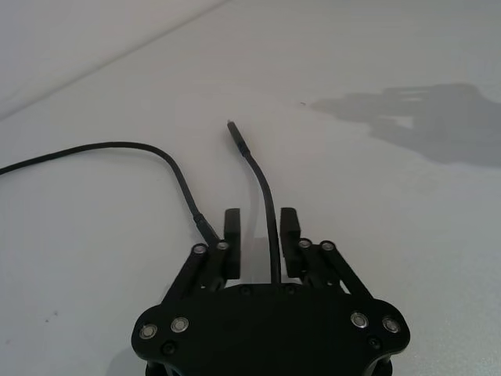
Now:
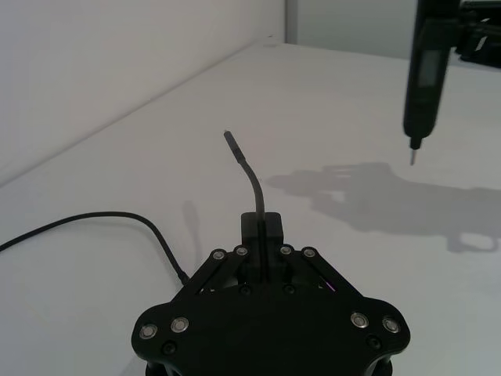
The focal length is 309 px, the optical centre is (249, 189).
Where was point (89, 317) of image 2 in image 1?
[91, 250]
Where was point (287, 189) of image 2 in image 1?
[337, 115]
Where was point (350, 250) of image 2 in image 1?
[423, 183]
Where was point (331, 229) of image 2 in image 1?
[396, 159]
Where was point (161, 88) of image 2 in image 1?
[189, 15]
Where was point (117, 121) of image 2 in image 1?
[140, 50]
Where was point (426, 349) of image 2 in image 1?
out of view
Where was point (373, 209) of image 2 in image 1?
[454, 136]
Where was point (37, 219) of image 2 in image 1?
[46, 147]
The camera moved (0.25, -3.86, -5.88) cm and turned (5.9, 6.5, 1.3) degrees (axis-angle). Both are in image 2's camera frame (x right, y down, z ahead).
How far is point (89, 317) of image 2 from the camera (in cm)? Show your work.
Match in image 1: (91, 250)
Lens distortion: small
Without the rotation = (91, 250) rotated by (-5.9, -6.5, -1.3) degrees = (40, 294)
Shift in x = 40 - 89 = -49 px
Pixels from centre = 40 - 249 = -209 px
Depth = (focal length * move right - pixels from centre * move ahead) / shift = (309 * 0.25 - (-209) * (-5.88)) / (-49) = (77.25 - 1228.92) / (-49) = -1151.67 / (-49) = 23.5 cm
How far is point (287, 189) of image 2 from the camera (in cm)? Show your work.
Match in image 1: (337, 115)
Lens distortion: small
Without the rotation = (337, 115) rotated by (-5.9, -6.5, -1.3) degrees = (298, 148)
Shift in y = 148 - 189 = -41 px
Pixels from centre = 148 - 189 = -41 px
Depth = (focal length * move down - pixels from centre * move ahead) / shift = (309 * (-3.86) - (-41) * (-5.88)) / (-41) = (-1192.74 - 241.08) / (-41) = -1433.82 / (-41) = 35.0 cm
